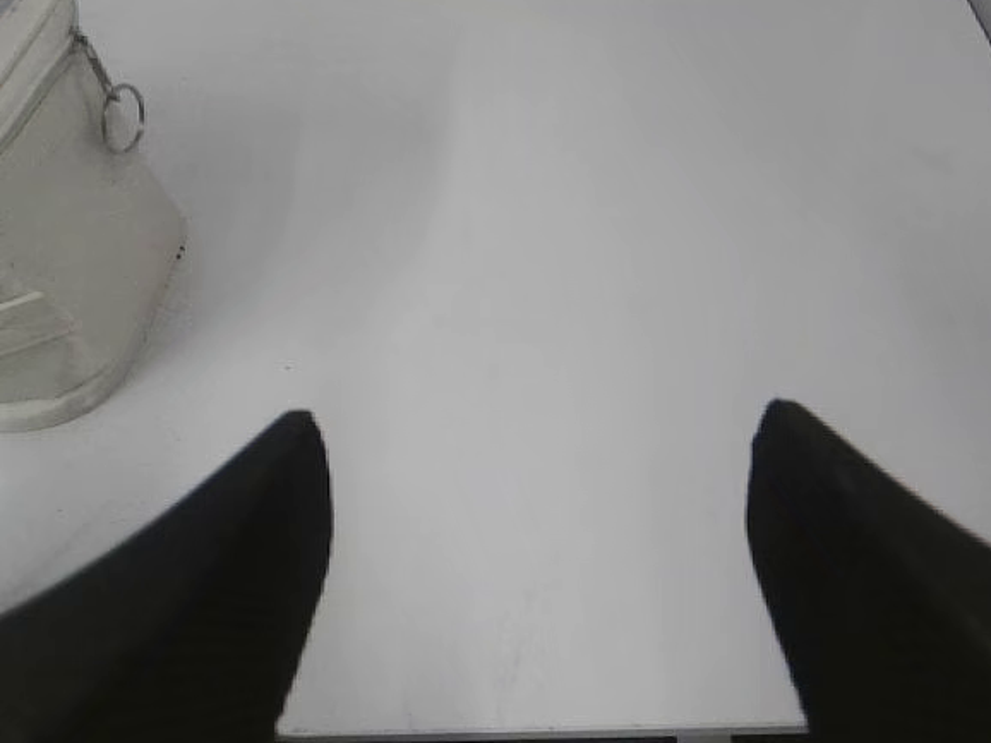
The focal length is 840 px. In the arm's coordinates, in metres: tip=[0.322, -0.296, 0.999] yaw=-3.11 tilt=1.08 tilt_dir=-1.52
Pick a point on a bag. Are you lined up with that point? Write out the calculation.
Bag: pixel (60, 263)
Going straight down, the gripper lands: below the picture
Error right in the picture ≈ -0.184 m
Error up in the picture ≈ 0.157 m
Picture right, in the arm's axes = (cos(yaw), sin(yaw)) = (cos(-3.11), sin(-3.11)) = (-1.000, -0.032)
Picture up, in the arm's axes = (-sin(yaw), cos(yaw)) = (0.032, -1.000)
Move = error right × picture right + error up × picture up = -0.184 × (-1.000, -0.032) + 0.157 × (0.032, -1.000) = (0.189, -0.151) m
Target = tip + move = (0.322, -0.296) + (0.189, -0.151) = (0.511, -0.447) m
Distance to move = √(0.189² + (-0.151)²) = 0.242 m
Lined up (within 0.02 m)? 0.242 ≥ 0.02, so no
